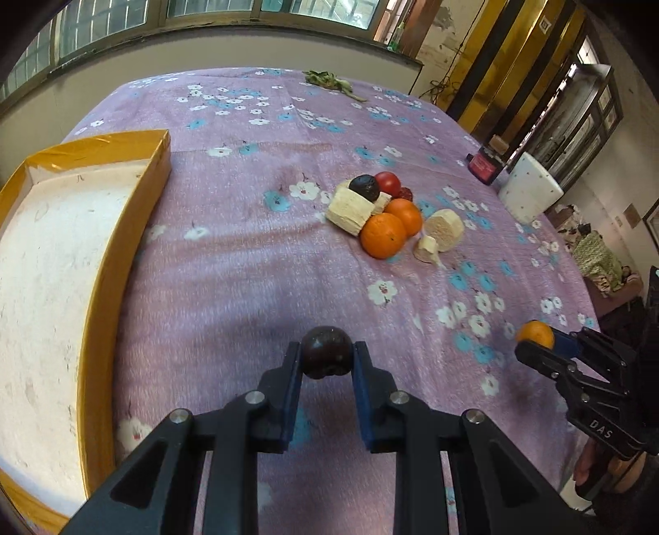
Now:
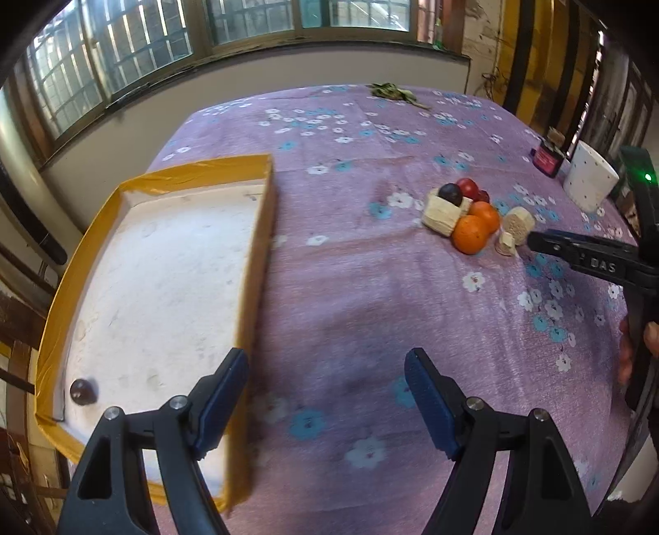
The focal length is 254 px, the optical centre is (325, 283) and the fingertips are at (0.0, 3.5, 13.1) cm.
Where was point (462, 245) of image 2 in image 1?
[371, 248]
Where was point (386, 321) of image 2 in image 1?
[264, 338]
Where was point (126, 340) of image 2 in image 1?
[9, 343]
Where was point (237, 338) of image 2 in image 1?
[83, 351]
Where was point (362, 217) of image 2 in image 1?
[254, 208]
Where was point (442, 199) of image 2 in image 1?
[354, 192]
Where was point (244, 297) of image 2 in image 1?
[94, 300]
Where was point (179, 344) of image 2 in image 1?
[49, 351]
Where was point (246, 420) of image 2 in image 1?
[112, 449]
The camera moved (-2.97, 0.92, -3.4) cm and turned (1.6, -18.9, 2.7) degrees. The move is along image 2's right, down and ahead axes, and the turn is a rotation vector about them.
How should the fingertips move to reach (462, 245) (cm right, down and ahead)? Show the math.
Same point in image 1: (371, 248)
Lens distortion: too large to triangulate
Estimated depth ≈ 20.0 cm
Right of the camera ≈ 12.1 cm
Down from the camera ≈ -3.3 cm
Offset = (right, down, depth) - fingertips = (12.1, -3.3, 20.0) - (0.0, 3.5, 13.1) = (12.1, -6.8, 6.9) cm
Would the fingertips close on that exact spot? no
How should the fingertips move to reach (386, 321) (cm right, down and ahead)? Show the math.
Same point in image 1: (264, 338)
Lens distortion: too large to triangulate
Estimated depth ≈ 18.1 cm
Right of the camera ≈ 4.5 cm
Down from the camera ≈ 2.8 cm
Offset = (right, down, depth) - fingertips = (4.5, 2.8, 18.1) - (0.0, 3.5, 13.1) = (4.5, -0.7, 5.0) cm
Would the fingertips close on that exact spot? no
